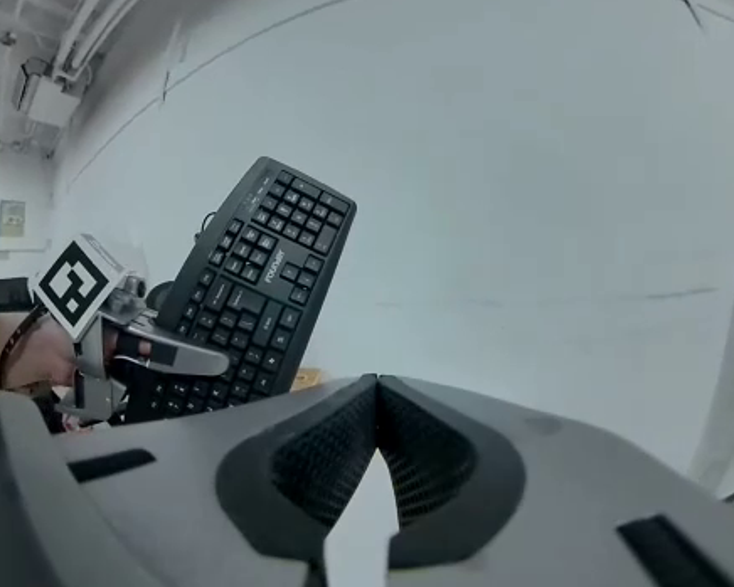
range point [564, 106] to point [371, 301] (centimeters) = 74.8
depth at point [441, 300] (centimeters) = 62.2
point [371, 301] camera range (centimeters) = 68.5
measured distance point [416, 163] to point [441, 300] (centimeters) = 35.9
point [349, 330] observed depth (centimeters) = 71.8
point [340, 79] or point [554, 318] in front = point [554, 318]
